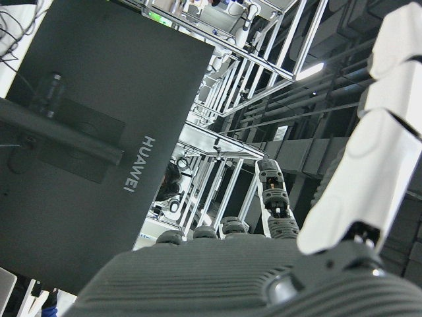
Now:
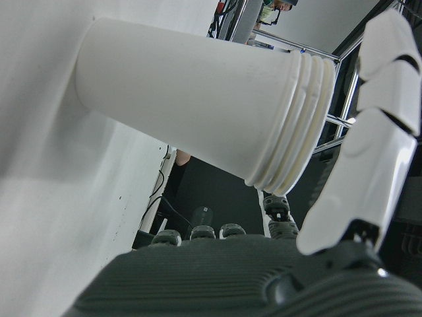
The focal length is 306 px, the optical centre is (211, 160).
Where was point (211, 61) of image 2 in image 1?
out of view
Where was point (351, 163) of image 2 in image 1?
on the gripper
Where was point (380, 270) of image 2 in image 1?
on the gripper
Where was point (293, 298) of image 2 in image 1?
on the gripper
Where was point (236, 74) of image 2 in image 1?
out of view
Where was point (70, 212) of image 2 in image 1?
out of view
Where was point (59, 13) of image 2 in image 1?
out of view
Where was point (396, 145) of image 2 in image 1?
moved
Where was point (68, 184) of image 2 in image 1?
out of view
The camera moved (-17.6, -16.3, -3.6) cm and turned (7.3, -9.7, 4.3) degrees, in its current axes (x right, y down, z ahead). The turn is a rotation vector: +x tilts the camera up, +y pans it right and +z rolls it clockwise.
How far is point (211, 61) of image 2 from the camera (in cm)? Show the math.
In image 1: out of view, so can't triangulate
Depth ≈ 14.9 cm
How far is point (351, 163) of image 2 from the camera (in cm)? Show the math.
In image 1: it moves with the camera, so can't triangulate
Depth ≈ 8.1 cm
